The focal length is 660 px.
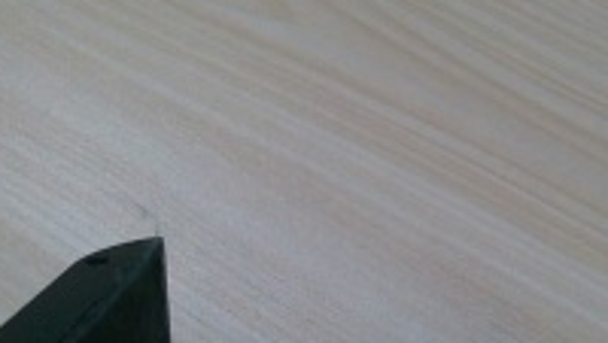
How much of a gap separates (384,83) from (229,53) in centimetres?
4.6

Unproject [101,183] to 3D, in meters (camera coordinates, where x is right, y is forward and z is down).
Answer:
(-0.049, 0.165, 0.003)

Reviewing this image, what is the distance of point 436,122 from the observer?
0.630 ft

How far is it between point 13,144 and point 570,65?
0.169 meters

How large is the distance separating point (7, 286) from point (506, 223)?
0.122 metres

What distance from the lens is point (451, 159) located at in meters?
0.184

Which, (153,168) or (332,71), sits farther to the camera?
(332,71)

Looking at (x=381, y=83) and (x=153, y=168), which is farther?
(x=381, y=83)

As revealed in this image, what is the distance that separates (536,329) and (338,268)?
5.1 centimetres

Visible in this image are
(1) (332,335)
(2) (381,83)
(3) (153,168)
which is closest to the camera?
(1) (332,335)

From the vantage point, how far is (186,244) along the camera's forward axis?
158mm

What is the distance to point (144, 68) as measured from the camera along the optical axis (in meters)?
0.190

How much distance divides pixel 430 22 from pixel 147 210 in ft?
0.373

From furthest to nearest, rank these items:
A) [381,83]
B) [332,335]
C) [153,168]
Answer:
1. [381,83]
2. [153,168]
3. [332,335]

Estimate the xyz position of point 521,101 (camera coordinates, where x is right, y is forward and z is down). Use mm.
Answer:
(68, 202, -22)

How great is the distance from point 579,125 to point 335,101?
0.076 m

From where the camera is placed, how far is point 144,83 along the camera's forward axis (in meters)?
0.186

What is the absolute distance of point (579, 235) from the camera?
17.4cm

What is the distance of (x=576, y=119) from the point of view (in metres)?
0.201

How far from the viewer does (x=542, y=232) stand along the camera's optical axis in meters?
0.173

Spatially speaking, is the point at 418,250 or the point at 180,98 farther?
the point at 180,98

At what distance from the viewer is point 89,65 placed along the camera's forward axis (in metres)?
0.187

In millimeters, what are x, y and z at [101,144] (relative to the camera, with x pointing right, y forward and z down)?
(-51, 172, -7)
